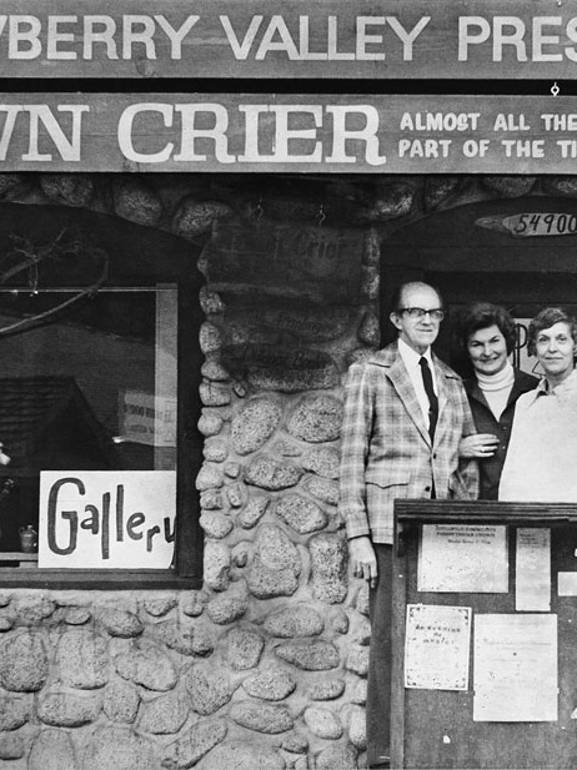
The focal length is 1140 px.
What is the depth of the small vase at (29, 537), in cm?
610.2
